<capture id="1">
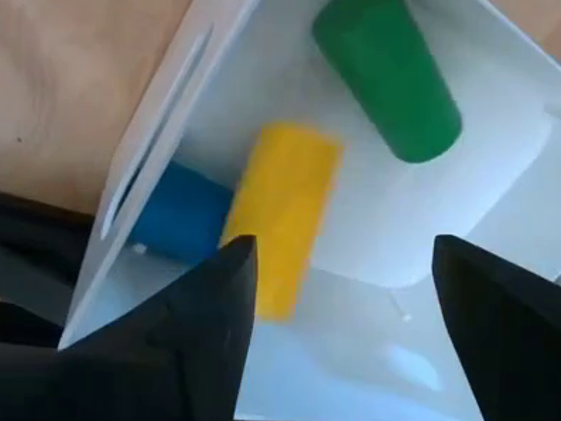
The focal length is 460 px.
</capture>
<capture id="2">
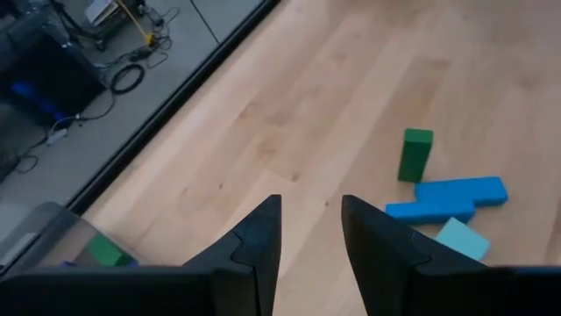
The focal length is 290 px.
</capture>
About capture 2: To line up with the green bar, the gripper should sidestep right.
